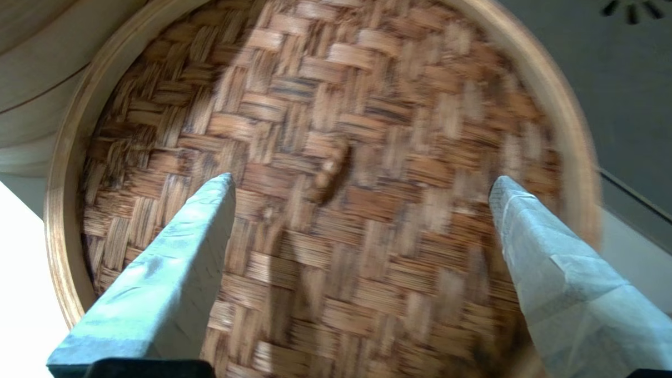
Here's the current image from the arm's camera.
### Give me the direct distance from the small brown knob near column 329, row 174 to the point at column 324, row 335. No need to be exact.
3 inches

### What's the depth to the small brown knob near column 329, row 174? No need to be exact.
7 inches

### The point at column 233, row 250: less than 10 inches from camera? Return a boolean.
True

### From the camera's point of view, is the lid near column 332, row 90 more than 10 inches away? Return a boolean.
False

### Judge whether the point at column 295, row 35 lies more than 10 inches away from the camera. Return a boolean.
False

